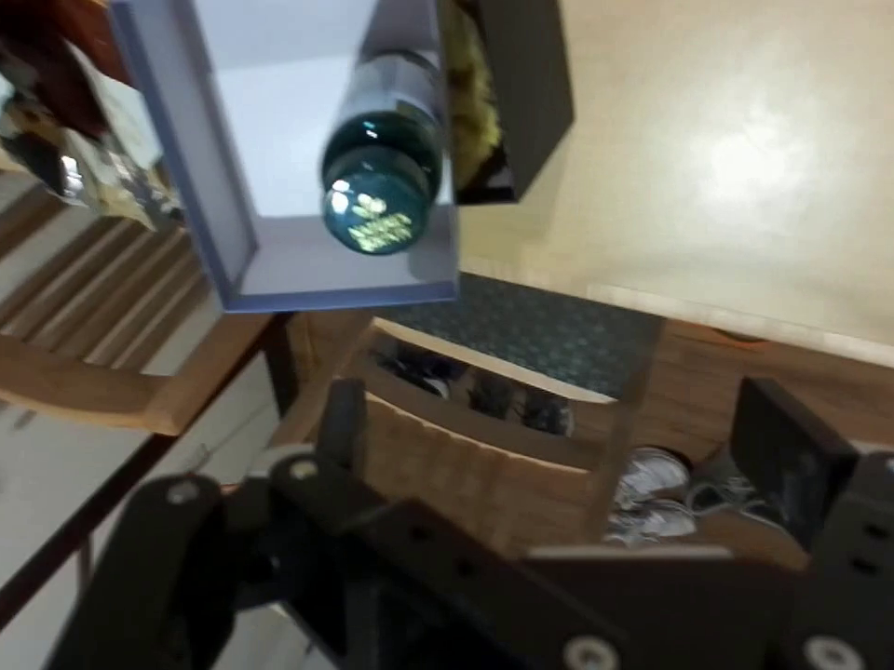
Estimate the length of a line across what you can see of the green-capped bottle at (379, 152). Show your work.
Real size ≈ 4.4 cm
Edges: (325, 150), (442, 156)
Size in pixels = √((442 − 325)² + (156 − 150)²) = 117 px
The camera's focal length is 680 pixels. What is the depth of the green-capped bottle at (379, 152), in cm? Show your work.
Depth = focal length × real size / size in pixels = 680 × 4.4 / 117 = 25.6 cm
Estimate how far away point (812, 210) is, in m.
0.40
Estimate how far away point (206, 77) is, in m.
0.33
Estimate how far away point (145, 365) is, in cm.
77.5
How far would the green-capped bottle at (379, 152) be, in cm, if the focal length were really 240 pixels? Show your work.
Depth = focal length × real size / size in pixels = 240 × 4.4 / 117 = 9.0 cm
